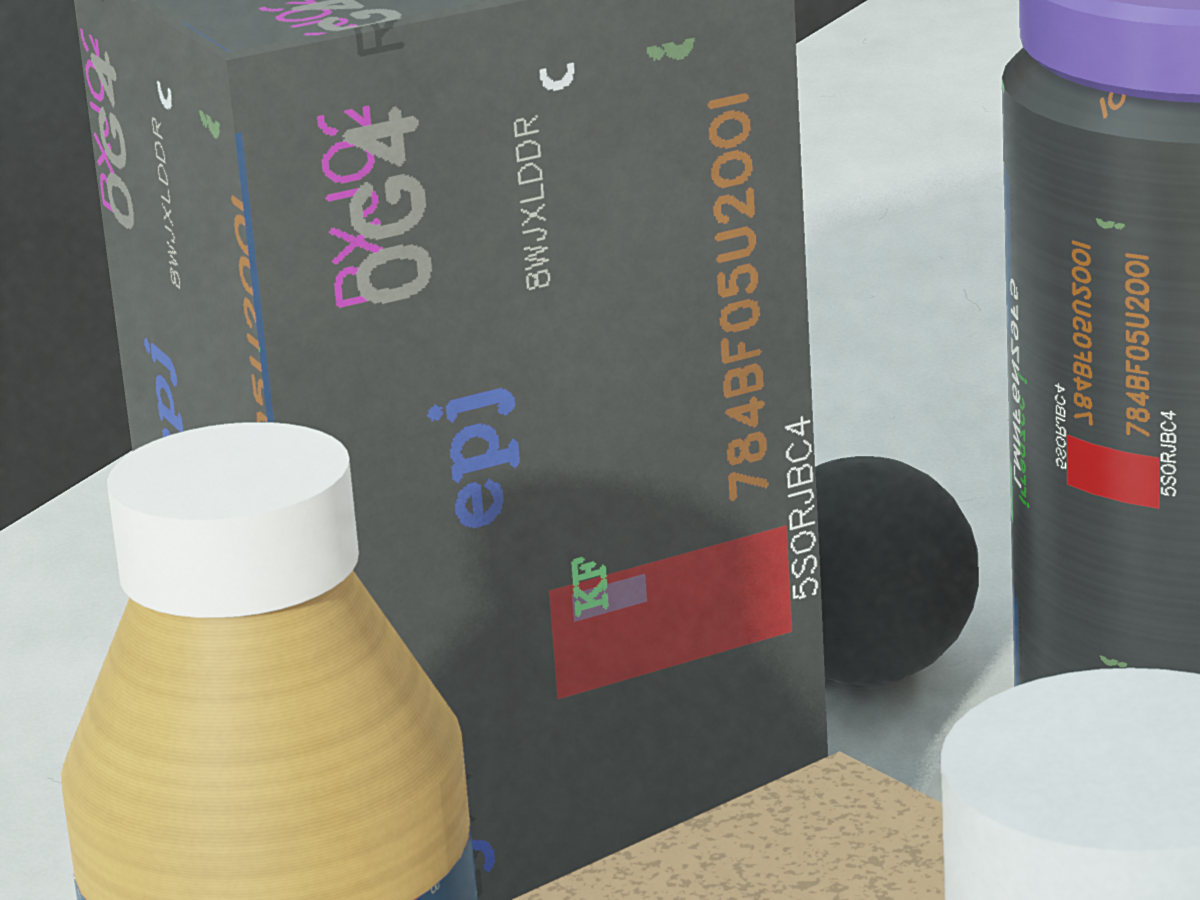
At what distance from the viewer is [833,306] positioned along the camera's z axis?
830 millimetres

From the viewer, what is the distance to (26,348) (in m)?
0.917

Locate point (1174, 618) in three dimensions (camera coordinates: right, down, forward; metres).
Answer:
(0.095, 0.028, 0.569)

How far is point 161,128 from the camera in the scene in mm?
518

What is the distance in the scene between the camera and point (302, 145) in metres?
0.493

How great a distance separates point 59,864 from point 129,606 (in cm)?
18.4

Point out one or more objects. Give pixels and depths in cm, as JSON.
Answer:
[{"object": "ball", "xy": [890, 569], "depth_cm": 62.1}]

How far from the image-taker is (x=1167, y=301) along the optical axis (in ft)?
1.797

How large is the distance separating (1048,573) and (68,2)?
1.364 ft

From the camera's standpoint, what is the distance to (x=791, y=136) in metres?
0.530

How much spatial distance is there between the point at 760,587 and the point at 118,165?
0.123 meters

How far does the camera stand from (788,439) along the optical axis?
548 mm

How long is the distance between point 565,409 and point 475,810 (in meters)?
0.067

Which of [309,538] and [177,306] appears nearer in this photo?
[309,538]

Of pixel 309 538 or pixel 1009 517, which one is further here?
pixel 1009 517

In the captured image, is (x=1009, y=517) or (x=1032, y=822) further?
(x=1009, y=517)

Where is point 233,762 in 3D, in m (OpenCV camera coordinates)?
(-0.045, 0.038, 0.419)

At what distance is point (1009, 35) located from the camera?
102.8 centimetres
